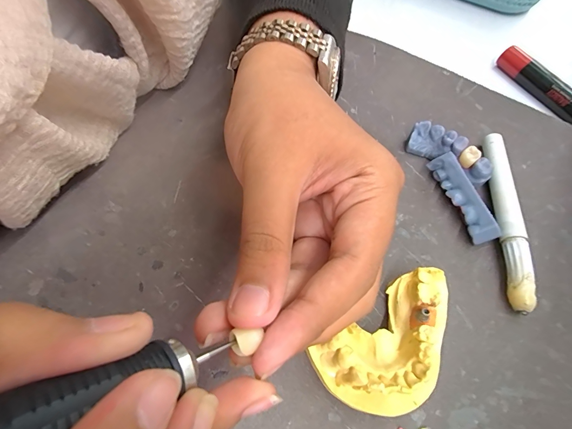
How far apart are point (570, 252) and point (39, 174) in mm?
269

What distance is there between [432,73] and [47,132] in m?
0.24

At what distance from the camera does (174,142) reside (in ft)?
0.63

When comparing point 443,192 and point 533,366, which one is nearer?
point 533,366

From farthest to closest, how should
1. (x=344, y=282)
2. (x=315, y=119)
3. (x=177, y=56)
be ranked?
(x=177, y=56) > (x=315, y=119) > (x=344, y=282)

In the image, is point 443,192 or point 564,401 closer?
point 564,401

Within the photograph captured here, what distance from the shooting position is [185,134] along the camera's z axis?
0.20 metres

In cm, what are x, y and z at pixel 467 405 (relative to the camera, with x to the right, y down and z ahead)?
(7.8, 8.2, 13.3)

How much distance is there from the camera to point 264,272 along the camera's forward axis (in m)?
0.09

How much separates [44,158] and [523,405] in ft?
0.77

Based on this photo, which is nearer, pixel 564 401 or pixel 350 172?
pixel 350 172

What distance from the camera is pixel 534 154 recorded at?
7.93 inches

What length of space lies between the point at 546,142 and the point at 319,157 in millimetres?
184

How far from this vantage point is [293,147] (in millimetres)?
110

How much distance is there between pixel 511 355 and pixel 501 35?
0.29m

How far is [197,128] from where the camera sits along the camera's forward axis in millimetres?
198

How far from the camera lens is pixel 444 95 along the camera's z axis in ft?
0.73

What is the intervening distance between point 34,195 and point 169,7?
0.11 meters

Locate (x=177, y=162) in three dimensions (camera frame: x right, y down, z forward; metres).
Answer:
(-0.064, -0.031, 0.184)

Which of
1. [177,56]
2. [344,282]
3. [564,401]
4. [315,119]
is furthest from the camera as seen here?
[177,56]

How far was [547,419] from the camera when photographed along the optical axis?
0.434 ft

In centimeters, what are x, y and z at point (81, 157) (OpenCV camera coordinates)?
(-10.0, -2.8, 15.3)

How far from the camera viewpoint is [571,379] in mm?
139
